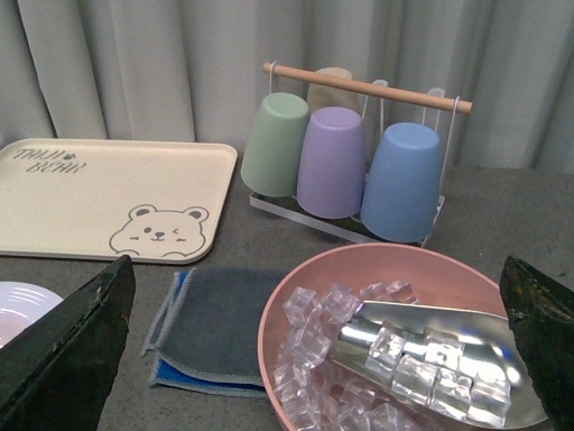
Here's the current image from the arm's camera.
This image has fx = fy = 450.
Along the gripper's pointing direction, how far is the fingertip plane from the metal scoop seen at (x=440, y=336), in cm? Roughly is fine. 14 centimetres ahead.
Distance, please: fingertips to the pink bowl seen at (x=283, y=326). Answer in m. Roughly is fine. 0.26 metres, roughly.
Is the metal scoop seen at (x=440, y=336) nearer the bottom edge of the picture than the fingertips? Yes.
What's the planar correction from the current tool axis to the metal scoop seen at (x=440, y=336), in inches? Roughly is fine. The gripper should go 4 inches right and 8 inches down.
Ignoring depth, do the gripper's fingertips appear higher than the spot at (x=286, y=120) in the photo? No.
